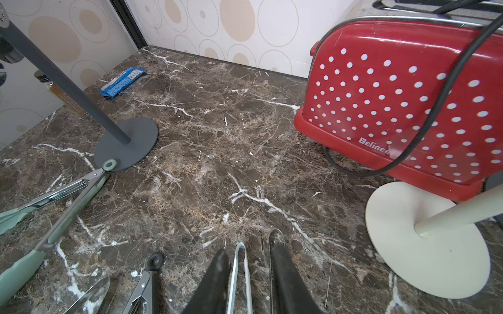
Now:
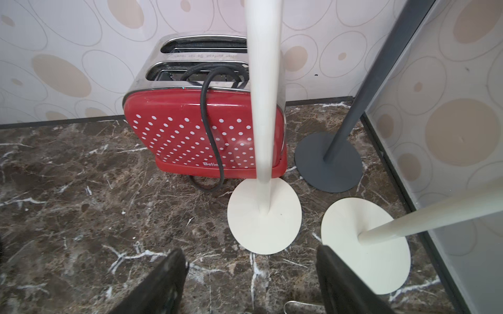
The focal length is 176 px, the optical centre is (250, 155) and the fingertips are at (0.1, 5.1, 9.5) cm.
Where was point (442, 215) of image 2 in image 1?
out of view
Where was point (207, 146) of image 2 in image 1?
[397, 117]
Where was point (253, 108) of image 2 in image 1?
out of view
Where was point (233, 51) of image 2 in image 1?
out of view
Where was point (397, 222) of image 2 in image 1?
out of view
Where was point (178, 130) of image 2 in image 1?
[380, 82]
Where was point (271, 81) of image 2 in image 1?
out of view
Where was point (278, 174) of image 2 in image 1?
[455, 196]
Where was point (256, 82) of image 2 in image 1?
out of view
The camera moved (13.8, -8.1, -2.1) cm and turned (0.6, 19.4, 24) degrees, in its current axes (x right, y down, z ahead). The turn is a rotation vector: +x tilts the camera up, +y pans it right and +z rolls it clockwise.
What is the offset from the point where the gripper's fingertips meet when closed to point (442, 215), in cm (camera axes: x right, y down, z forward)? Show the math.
In image 1: out of view, so can't triangulate
Estimated depth ≈ 16.2 cm
Right of the camera ≈ 17.8 cm
Down from the camera ≈ 5.1 cm
Offset = (right, down, depth) - fingertips = (17.8, 5.1, 16.2) - (0.1, 5.1, 9.5) = (17.7, 0.0, 6.7) cm
Between the fingers? no
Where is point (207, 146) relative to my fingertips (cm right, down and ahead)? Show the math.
In image 1: (397, 117)
Lens distortion: small
Without the rotation = (397, 117) rotated by (-0.6, -19.4, -24) degrees = (295, 89)
Disparity in x = 295 - 207 = 88 px
Pixels from centre = 295 - 250 = 45 px
Depth = (focal length · move right - pixels from centre · move ahead) / disparity = (176 · 13.8 - 45 · (-2.1)) / 88 = (2428.8 - (-94.5)) / 88 = 2523.3 / 88 = 28.7 cm
Right of the camera = (x - centre x) · depth / focal length = (207 - 250) · 28.7 / 176 = -7.0 cm
Down from the camera = (y - centre y) · depth / focal length = (146 - 155) · 28.7 / 176 = -1.5 cm
Offset = (right, down, depth) - fingertips = (-7.0, -1.5, 28.7) - (0.1, 5.1, 9.5) = (-7.1, -6.6, 19.2) cm
Between the fingers? no
